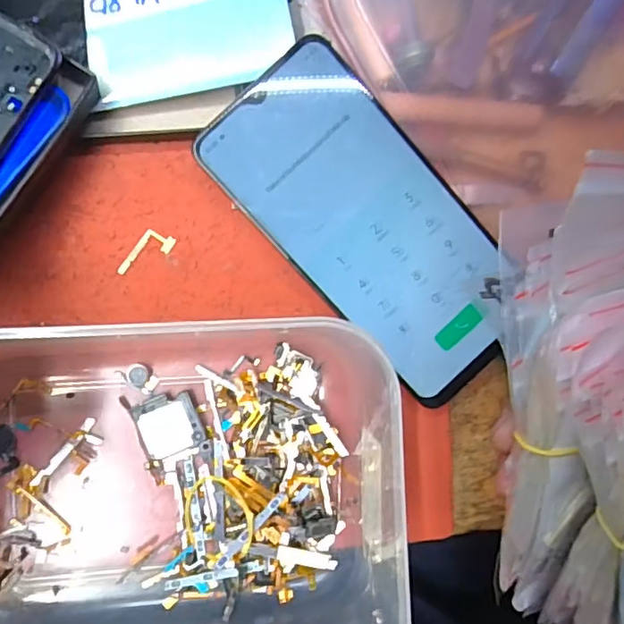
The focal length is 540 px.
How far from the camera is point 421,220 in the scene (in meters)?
0.23

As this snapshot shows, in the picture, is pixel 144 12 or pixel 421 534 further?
pixel 421 534

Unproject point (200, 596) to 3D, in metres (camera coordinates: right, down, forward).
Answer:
(-0.047, 0.120, 0.229)

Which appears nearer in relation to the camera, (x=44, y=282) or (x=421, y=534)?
(x=44, y=282)

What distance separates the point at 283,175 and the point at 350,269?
48 mm

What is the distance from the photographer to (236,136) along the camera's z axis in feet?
0.71

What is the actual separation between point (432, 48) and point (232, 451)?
194 mm

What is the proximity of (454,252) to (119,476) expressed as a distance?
0.17 meters

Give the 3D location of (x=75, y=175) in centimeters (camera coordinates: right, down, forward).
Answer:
(-9.9, -5.7, 22.9)

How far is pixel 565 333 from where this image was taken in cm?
16.5

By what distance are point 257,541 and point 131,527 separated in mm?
53

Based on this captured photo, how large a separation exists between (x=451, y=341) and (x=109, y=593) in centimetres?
17.9

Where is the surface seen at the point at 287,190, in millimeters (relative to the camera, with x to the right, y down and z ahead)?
(-10, -50, 223)

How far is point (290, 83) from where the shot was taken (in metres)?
0.22

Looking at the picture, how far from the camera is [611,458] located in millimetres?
153

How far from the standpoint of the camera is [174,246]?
0.773ft

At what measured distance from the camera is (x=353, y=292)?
231 mm

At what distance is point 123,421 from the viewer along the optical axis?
0.23 metres

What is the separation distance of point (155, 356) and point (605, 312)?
0.17 meters

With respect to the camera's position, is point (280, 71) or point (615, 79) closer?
point (280, 71)

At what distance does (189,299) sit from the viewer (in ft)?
0.78
